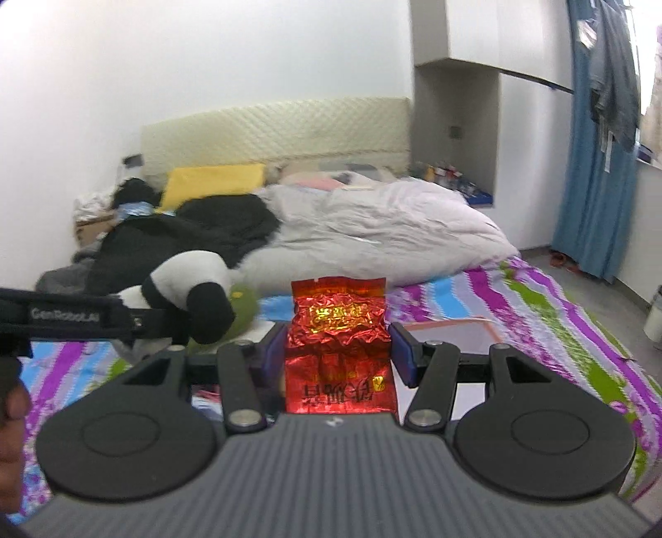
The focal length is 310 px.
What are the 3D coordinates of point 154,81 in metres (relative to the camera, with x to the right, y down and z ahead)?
(-1.237, -1.193, 1.578)

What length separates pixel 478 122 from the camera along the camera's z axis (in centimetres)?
173.2

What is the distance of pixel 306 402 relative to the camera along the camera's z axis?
121 millimetres

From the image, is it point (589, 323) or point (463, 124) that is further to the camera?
point (463, 124)

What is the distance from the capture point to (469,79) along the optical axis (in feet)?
5.495

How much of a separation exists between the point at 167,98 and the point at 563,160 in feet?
9.219

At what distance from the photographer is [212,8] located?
1.434m

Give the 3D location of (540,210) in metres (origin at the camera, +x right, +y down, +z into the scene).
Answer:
(1.472, -0.331, 1.844)

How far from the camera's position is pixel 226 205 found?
3.354ft

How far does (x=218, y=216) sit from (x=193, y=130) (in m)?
1.120

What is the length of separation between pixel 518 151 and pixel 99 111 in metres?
2.900

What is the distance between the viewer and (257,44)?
160.5 centimetres

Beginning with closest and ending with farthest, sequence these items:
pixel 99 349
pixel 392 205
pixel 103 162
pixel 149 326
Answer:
pixel 149 326 → pixel 99 349 → pixel 392 205 → pixel 103 162

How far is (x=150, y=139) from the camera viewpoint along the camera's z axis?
1.684 m

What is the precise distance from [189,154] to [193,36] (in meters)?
0.848

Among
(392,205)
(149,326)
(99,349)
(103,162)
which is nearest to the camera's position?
(149,326)

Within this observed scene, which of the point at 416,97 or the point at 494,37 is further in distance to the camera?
the point at 416,97

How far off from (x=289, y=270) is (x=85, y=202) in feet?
5.575

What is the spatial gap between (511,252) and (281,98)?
5.339ft

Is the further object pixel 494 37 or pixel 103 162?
pixel 103 162

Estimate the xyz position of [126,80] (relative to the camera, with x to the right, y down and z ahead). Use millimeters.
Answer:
(-1471, -1236, 1516)

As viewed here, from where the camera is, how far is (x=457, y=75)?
1.734m

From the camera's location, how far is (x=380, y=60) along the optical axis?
173.9cm
